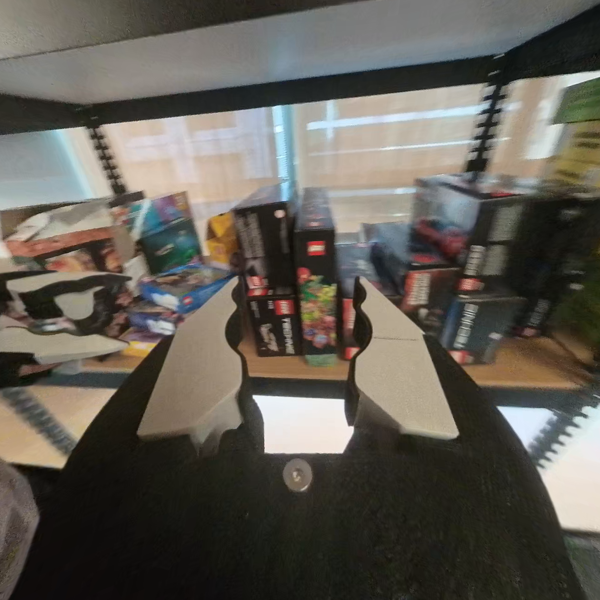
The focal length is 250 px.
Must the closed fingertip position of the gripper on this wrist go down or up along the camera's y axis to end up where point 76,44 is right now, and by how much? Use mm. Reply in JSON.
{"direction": "up", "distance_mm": 236}

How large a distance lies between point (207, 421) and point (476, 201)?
15.79 inches

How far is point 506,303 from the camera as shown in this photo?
37.6cm

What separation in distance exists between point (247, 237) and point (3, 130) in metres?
1.055

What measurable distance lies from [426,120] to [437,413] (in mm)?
937

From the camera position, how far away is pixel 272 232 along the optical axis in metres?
0.394

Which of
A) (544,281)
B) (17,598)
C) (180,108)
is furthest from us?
(180,108)

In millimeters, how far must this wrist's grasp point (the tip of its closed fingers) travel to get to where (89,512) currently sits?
125

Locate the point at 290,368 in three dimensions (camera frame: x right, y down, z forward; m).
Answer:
(-0.019, 0.130, 0.478)

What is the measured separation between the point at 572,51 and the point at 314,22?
521 mm

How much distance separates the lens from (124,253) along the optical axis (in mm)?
533

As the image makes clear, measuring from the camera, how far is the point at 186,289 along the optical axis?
1.604 feet

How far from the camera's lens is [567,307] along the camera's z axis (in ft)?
1.449

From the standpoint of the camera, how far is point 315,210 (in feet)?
1.387

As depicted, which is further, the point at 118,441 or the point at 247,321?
the point at 247,321

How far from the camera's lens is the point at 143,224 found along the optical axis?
2.030 feet

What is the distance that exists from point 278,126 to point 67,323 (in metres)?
0.757

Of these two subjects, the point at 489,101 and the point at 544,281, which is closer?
the point at 544,281

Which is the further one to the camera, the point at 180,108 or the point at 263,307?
the point at 180,108

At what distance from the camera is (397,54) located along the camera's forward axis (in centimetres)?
52.1

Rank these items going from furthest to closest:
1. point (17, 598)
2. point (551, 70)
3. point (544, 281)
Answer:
point (551, 70) > point (544, 281) > point (17, 598)

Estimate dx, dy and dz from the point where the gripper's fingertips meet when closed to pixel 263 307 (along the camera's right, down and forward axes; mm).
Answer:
(-63, 26, 289)

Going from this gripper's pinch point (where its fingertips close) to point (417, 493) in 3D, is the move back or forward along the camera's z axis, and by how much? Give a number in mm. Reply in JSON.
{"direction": "back", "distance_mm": 106}

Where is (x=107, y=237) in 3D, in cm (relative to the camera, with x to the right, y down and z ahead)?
(-37.7, -12.3, 49.4)

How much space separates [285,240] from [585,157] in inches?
25.41

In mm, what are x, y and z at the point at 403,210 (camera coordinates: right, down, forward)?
(364, -313, 884)

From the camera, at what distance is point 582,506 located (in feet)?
2.346
